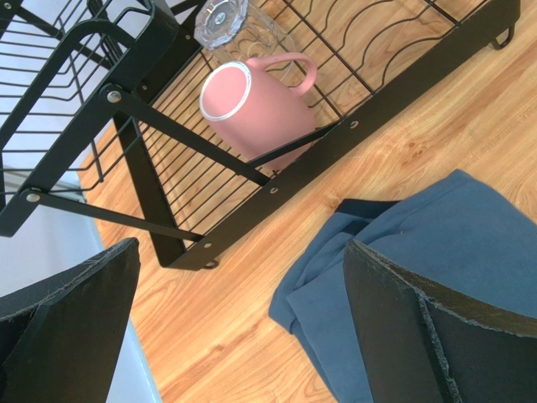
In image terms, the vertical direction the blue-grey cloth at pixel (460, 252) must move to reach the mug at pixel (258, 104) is up.
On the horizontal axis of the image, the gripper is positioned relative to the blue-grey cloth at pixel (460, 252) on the left.
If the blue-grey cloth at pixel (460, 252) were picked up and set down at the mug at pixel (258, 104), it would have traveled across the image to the left.
